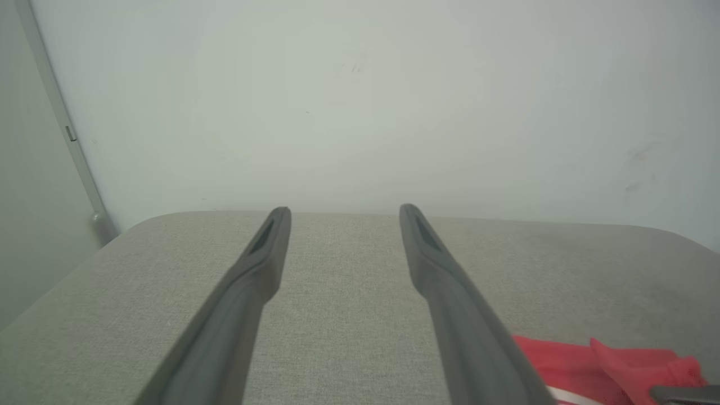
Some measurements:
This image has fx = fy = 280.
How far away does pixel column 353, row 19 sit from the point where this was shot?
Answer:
around 547 millimetres
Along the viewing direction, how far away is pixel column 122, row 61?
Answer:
around 575 millimetres
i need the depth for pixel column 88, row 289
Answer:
around 334 millimetres
